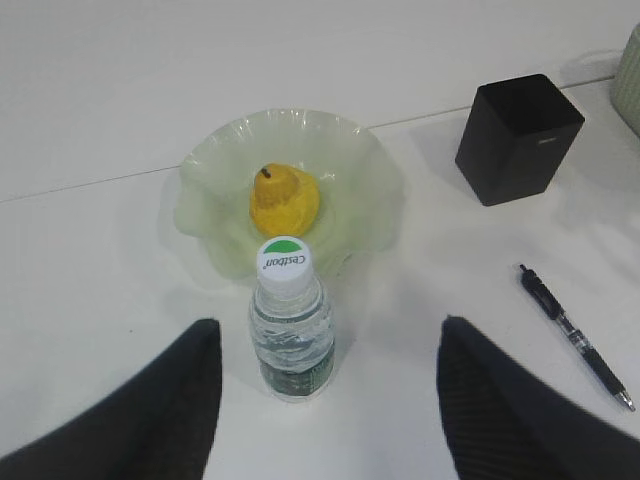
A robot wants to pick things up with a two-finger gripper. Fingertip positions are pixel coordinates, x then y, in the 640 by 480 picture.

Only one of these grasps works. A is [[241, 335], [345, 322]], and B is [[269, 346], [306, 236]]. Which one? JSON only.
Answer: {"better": "B", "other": "slips"}

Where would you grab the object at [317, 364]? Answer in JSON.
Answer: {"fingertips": [[239, 306], [338, 291]]}

